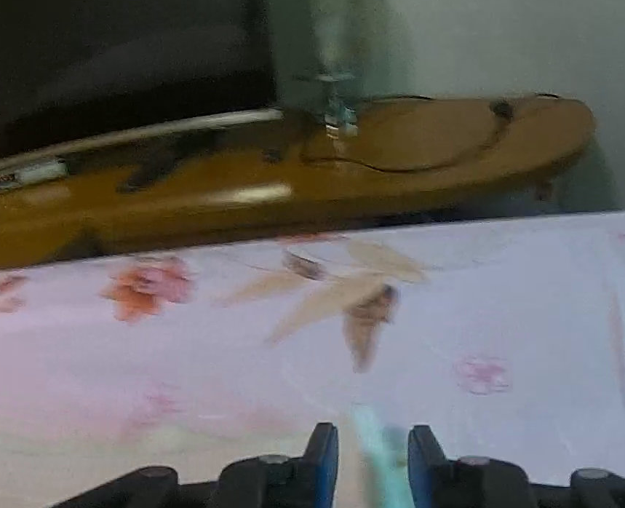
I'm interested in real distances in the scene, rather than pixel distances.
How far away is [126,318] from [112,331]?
13 millimetres

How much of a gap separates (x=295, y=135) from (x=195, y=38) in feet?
0.754

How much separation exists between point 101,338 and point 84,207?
50.9 cm

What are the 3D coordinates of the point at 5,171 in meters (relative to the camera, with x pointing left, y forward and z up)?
(0.565, 0.876, 0.162)

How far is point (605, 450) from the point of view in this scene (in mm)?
190

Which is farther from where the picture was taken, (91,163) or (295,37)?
(91,163)

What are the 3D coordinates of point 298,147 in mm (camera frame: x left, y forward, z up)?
(22, 810, 161)

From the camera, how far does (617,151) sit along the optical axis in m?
0.960

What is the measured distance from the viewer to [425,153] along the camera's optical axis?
2.412 ft

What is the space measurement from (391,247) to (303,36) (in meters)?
0.569

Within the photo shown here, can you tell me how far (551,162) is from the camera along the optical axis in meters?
0.685

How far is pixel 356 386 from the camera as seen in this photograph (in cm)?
24.8

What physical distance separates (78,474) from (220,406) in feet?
0.251

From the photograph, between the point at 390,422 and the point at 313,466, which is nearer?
the point at 313,466

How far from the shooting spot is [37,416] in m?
0.256

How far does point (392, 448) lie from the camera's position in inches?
8.29

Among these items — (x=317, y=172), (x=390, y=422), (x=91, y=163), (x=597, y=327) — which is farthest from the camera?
(x=91, y=163)

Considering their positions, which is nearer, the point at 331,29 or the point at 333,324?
the point at 333,324

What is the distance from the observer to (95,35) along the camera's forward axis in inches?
29.20

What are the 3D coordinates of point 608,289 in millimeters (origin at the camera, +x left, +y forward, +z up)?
(-174, 286, -18)

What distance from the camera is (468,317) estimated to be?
282 mm

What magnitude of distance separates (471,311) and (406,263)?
0.062 metres

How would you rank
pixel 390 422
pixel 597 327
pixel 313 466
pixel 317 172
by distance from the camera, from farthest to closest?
pixel 317 172, pixel 597 327, pixel 390 422, pixel 313 466
